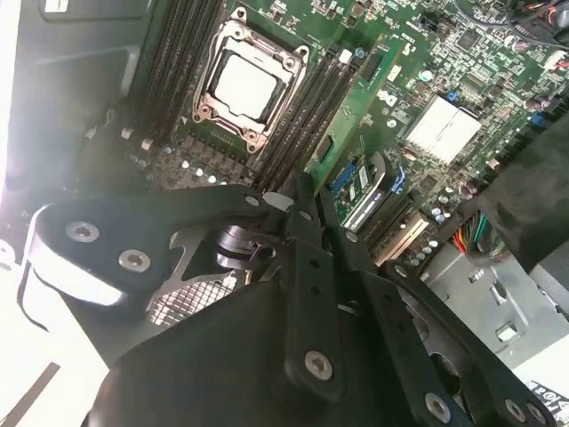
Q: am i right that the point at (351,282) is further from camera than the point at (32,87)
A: no
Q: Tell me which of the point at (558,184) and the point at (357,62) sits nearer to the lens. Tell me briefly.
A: That's the point at (558,184).
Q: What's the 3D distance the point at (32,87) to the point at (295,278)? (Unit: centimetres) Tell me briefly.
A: Somewhere around 20.4 cm.
